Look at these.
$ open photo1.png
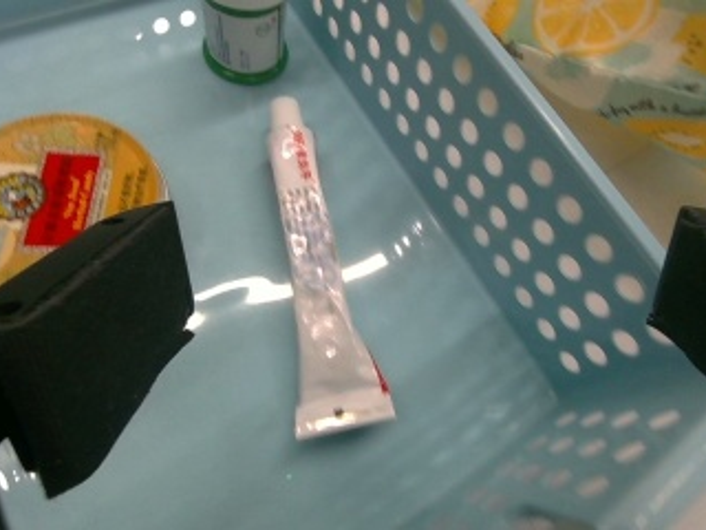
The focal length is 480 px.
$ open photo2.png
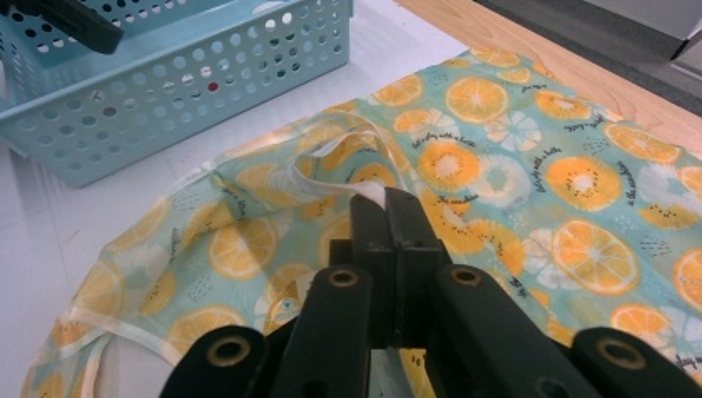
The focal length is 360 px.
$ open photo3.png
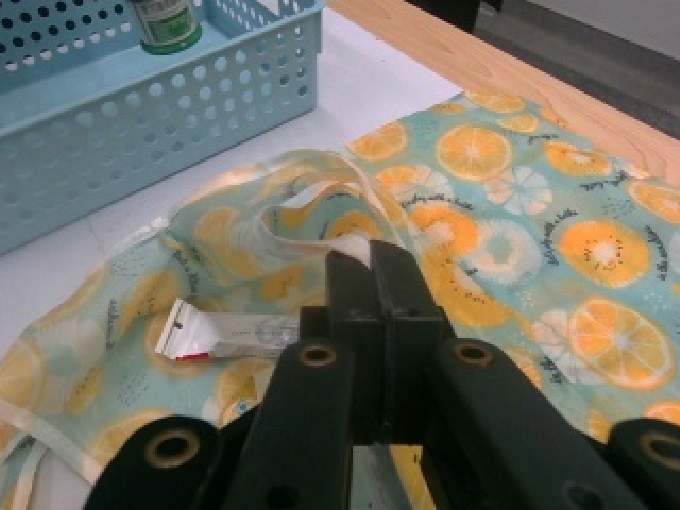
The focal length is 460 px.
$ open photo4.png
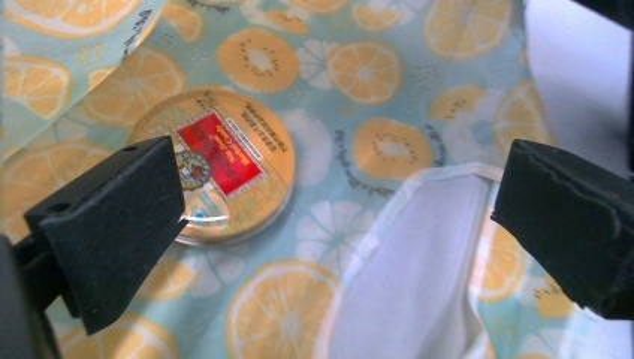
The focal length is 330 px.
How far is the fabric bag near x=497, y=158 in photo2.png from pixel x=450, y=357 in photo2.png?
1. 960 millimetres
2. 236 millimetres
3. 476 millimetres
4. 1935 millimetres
2.
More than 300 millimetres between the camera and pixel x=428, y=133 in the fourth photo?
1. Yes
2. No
2.
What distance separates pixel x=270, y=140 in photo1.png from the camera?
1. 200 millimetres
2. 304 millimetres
1.
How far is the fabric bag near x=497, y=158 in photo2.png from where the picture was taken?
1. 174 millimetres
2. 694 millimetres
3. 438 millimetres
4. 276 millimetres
4.
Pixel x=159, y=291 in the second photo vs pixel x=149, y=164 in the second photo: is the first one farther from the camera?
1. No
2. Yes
1.
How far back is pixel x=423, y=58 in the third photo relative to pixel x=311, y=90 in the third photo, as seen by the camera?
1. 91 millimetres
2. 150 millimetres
1.
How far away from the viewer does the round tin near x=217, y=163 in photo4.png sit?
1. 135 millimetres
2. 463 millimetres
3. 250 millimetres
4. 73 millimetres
1.
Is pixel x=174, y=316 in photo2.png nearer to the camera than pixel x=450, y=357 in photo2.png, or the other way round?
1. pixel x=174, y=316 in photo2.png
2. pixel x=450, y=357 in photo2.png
2.
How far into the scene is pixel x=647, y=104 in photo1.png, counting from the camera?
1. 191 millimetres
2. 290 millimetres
1.
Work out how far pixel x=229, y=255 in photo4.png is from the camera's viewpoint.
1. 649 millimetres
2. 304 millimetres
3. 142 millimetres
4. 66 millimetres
3.
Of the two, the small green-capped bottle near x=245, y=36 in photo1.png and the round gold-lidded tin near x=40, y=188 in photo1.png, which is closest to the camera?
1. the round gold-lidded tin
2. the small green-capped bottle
1.
